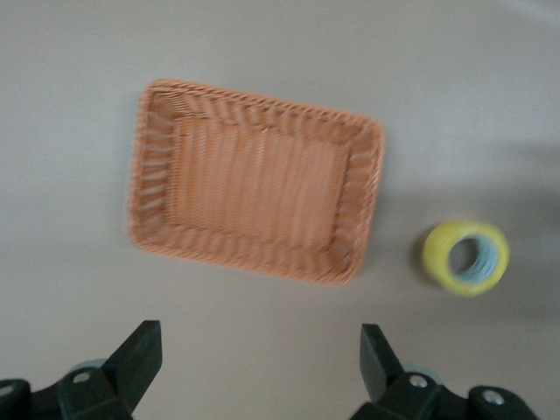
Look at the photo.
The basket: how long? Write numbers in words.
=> thirty centimetres
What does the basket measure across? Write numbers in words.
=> twenty-two centimetres
